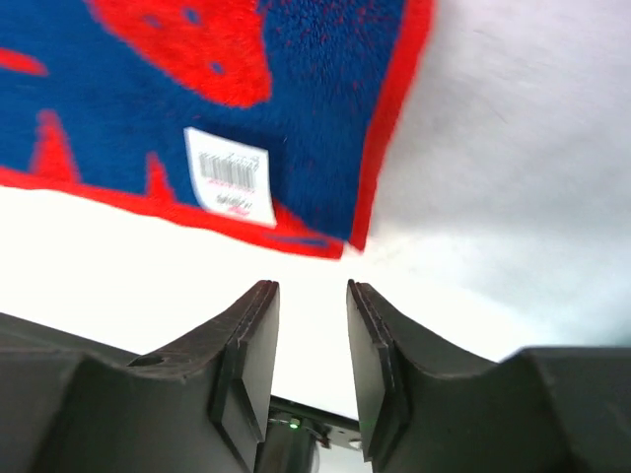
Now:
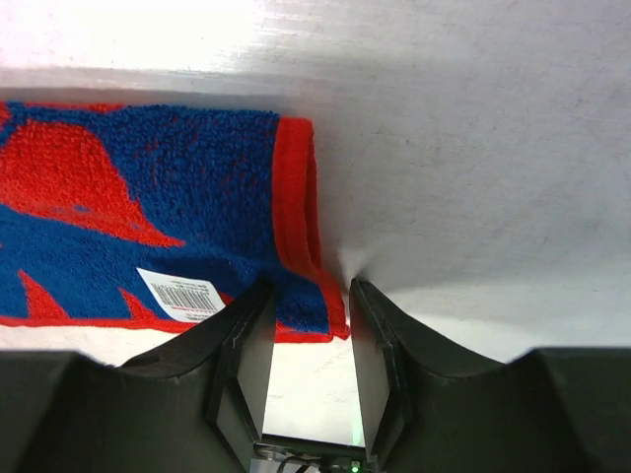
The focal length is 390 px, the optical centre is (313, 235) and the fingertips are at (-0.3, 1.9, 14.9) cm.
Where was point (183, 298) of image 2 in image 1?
[225, 171]
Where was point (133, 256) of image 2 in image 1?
[187, 114]
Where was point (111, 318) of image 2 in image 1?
[124, 192]
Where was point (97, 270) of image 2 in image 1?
[137, 125]
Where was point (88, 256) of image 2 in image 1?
[135, 105]
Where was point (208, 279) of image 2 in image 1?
[267, 148]
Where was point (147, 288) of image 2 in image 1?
[186, 156]
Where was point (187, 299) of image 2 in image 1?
[229, 173]
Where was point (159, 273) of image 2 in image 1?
[211, 135]
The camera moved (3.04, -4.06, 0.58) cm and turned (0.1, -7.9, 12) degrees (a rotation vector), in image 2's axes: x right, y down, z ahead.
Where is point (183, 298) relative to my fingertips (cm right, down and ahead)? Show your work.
Match in image 1: (225, 171)
Lens distortion: small
Without the rotation = (225, 171) rotated by (-0.1, 7.9, -12) degrees = (269, 187)
Disparity in y = 187 - 298 = -111 px
Pixels from centre = 187 - 235 = -48 px
Depth = (focal length * move down - pixels from centre * move ahead) / disparity = (390 * (-4.06) - (-48) * 0.58) / (-111) = (-1583.4 - (-27.84)) / (-111) = -1555.56 / (-111) = 14.0 cm
Right of the camera = (x - centre x) * depth / focal length = (183 - 313) * 14.0 / 390 = -4.7 cm
Down from the camera = (y - centre y) * depth / focal length = (298 - 235) * 14.0 / 390 = 2.3 cm
From the fingertips = (right, down, depth) - fingertips = (-4.7, 2.3, 14.0) - (-0.3, 1.9, 14.9) = (-4.4, 0.4, -0.9) cm
Between the fingers? maybe
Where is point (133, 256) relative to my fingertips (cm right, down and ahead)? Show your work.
Match in image 1: (187, 114)
Lens distortion: small
Without the rotation = (187, 114) rotated by (-0.1, 7.9, -12) degrees = (223, 142)
Disparity in y = 142 - 256 = -114 px
Pixels from centre = 142 - 235 = -93 px
Depth = (focal length * move down - pixels from centre * move ahead) / disparity = (390 * (-4.06) - (-93) * 0.58) / (-114) = (-1583.4 - (-53.94)) / (-114) = -1529.46 / (-114) = 13.4 cm
Right of the camera = (x - centre x) * depth / focal length = (133 - 313) * 13.4 / 390 = -6.2 cm
Down from the camera = (y - centre y) * depth / focal length = (256 - 235) * 13.4 / 390 = 0.7 cm
From the fingertips = (right, down, depth) - fingertips = (-6.2, 0.7, 13.4) - (-0.3, 1.9, 14.9) = (-5.9, -1.2, -1.5) cm
Between the fingers? no
